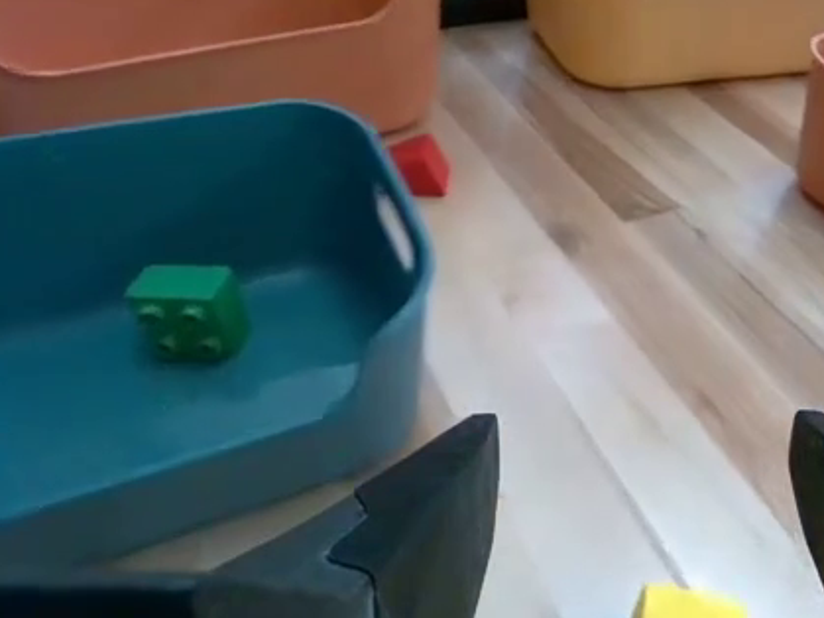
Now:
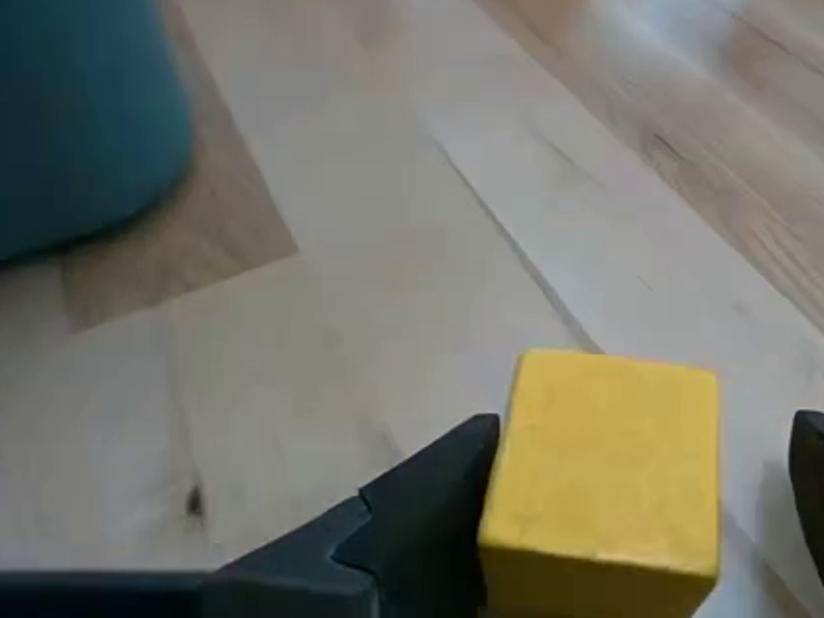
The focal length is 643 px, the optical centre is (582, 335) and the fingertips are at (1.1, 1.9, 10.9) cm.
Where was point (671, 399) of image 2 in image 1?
out of view
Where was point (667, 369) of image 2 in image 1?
[719, 600]
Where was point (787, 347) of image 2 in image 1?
[785, 571]
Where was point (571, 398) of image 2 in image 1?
[673, 616]
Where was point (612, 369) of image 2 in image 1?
[693, 599]
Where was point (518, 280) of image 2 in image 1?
[622, 511]
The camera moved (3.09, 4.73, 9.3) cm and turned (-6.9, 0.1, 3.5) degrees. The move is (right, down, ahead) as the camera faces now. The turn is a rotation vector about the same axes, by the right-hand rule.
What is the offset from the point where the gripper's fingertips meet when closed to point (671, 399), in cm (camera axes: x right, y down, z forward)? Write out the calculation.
Same point in image 1: out of view, so can't triangulate
Estimated depth: about 9.2 cm
Right of the camera = (x - centre x) * depth / focal length = (671 - 582) * 9.2 / 643 = 1.3 cm
Down from the camera = (y - centre y) * depth / focal length = (399 - 335) * 9.2 / 643 = 0.9 cm
From the fingertips = (right, down, depth) - fingertips = (1.3, 0.9, 9.2) - (1.1, 1.9, 10.9) = (0.2, -1.0, -1.7) cm
Is that point where the fingertips would close? maybe
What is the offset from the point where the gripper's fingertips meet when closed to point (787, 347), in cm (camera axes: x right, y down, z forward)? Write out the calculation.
Same point in image 1: (785, 571)
Lens distortion: small
Without the rotation = (785, 571) rotated by (6.9, -0.1, -3.5) degrees = (788, 474)
Shift in y = 474 - 347 = 127 px
Pixels from centre = 474 - 335 = 139 px
Depth = (focal length * move down - pixels from centre * move ahead) / shift = (643 * 4.73 - 139 * 9.3) / 127 = (3041.39 - 1292.7) / 127 = 1748.69 / 127 = 13.8 cm
Right of the camera = (x - centre x) * depth / focal length = (787 - 582) * 13.8 / 643 = 4.4 cm
Down from the camera = (y - centre y) * depth / focal length = (347 - 335) * 13.8 / 643 = 0.3 cm
From the fingertips = (right, down, depth) - fingertips = (4.4, 0.3, 13.8) - (1.1, 1.9, 10.9) = (3.3, -1.6, 2.9) cm
Is that point where the fingertips would close? no
